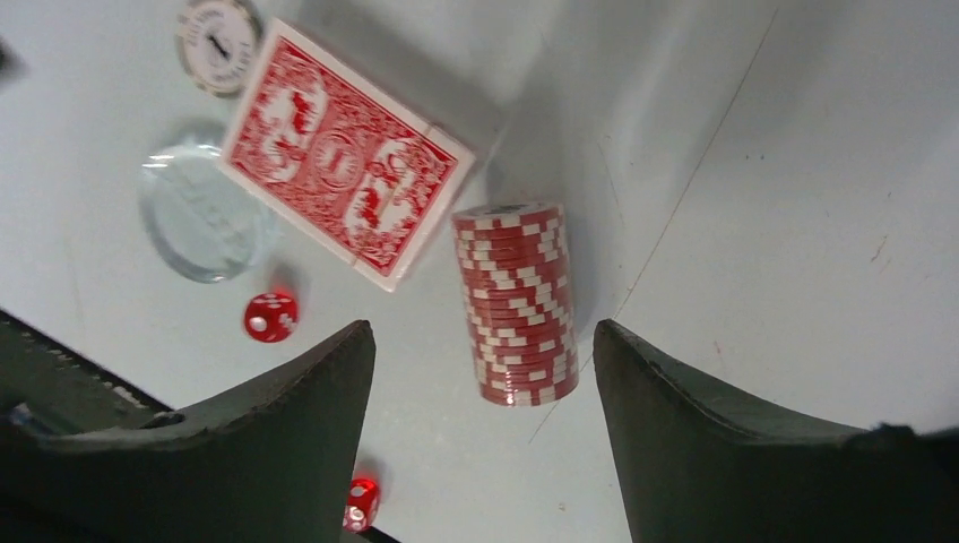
Prompt: For my lab report, what is the width of the red-backed card deck?
Response: 3.5 inches.

Prompt: At what distance from the camera does the red-backed card deck appear?
Response: 7.2 inches.

